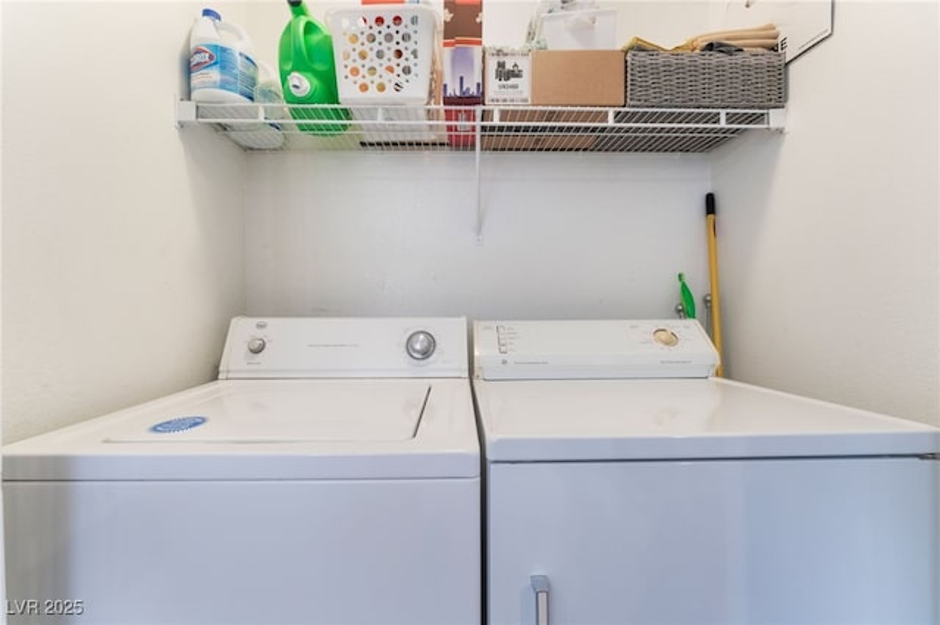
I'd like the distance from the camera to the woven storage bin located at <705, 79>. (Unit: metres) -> 1.264 m
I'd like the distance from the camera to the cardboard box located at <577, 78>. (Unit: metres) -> 1.265 m
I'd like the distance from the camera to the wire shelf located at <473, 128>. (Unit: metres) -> 1.396 m
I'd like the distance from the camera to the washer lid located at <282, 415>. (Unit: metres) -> 0.977 m
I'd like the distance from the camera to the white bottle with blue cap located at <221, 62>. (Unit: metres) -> 1.210 m
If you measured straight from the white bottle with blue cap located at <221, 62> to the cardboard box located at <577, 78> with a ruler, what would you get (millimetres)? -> 827 mm
